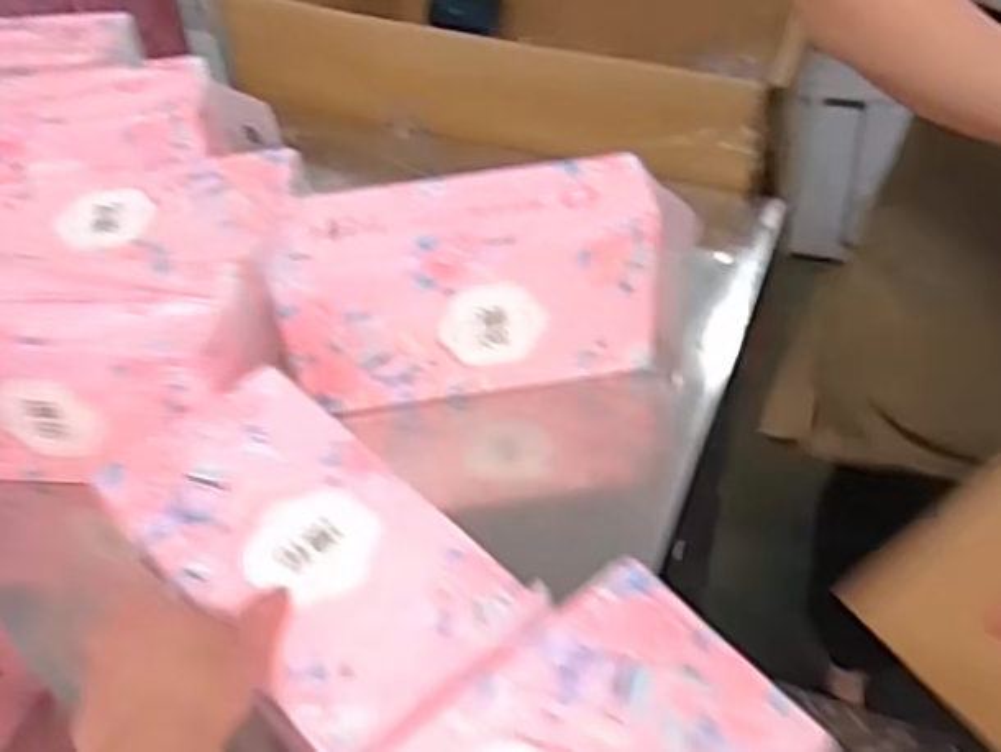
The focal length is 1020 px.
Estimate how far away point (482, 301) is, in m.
0.662
